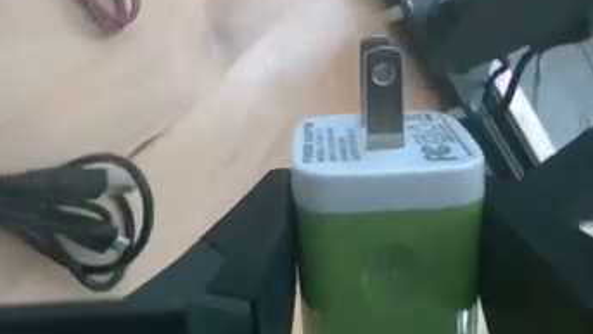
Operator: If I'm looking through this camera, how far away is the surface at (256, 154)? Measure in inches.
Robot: Looking through the camera, the surface at (256, 154) is about 12.2 inches away.
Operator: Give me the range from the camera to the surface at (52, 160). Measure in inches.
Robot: The depth of the surface at (52, 160) is 8.8 inches.
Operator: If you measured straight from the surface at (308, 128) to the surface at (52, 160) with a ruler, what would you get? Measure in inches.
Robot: A straight line from the surface at (308, 128) to the surface at (52, 160) would be 5.9 inches long.
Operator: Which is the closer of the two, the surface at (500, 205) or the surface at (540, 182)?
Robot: Comparing how far the surface at (500, 205) and the surface at (540, 182) are from the camera, the nearer is the surface at (500, 205).
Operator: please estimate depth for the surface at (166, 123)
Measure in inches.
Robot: The surface at (166, 123) lies at roughly 10.6 inches from the camera.
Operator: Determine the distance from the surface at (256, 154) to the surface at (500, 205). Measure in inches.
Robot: The segment joining the surface at (256, 154) and the surface at (500, 205) has a length of 8.9 inches.
